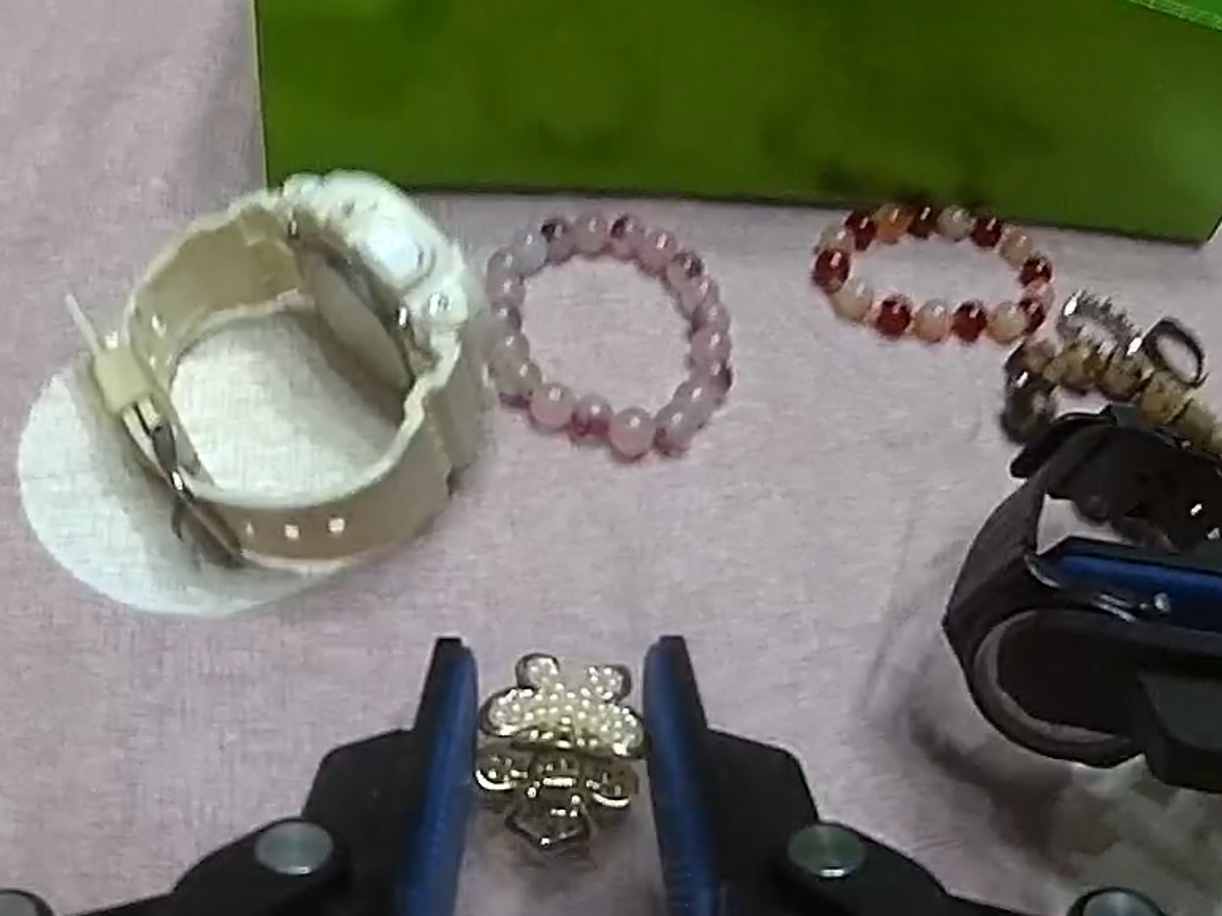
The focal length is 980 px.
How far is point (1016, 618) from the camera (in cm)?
11.7
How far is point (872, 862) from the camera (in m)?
0.075
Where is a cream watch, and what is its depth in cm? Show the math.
Pixel: (338, 244)
Edge pixels: (144, 469), (475, 283)
Size in pixels = sqrt((475 - 144)**2 + (469 - 283)**2) = 380 px
Actual size ~ 5.8 cm
Depth = focal length * actual size / size in pixels = 980 * 5.8 / 380 = 15.0 cm
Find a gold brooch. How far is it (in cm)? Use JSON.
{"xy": [558, 753], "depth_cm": 11.7}
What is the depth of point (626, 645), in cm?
15.0
